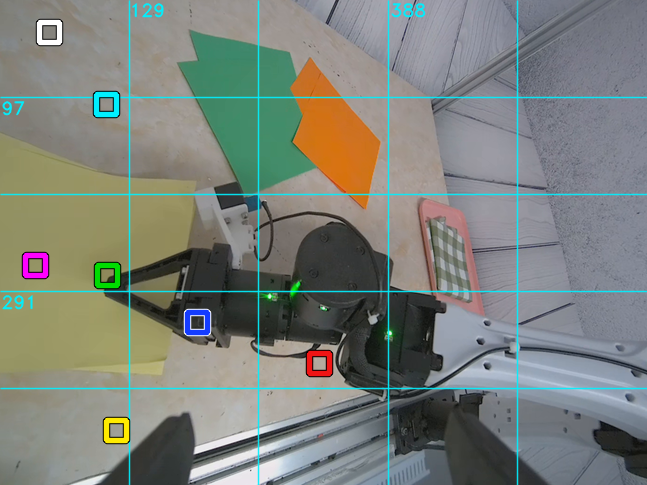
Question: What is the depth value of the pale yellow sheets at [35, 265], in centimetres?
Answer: 27.6 cm

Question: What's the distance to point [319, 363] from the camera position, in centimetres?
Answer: 46.9 cm

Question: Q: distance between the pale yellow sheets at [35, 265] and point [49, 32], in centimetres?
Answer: 23.7 cm

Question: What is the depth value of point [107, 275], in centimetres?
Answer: 31.1 cm

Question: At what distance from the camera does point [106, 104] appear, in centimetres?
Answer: 34.7 cm

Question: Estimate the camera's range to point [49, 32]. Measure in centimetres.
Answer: 32.3 cm

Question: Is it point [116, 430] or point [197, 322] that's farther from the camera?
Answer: Point [116, 430]

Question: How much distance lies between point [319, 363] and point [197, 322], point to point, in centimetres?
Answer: 27.4 cm

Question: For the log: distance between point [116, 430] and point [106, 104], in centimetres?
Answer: 32.2 cm

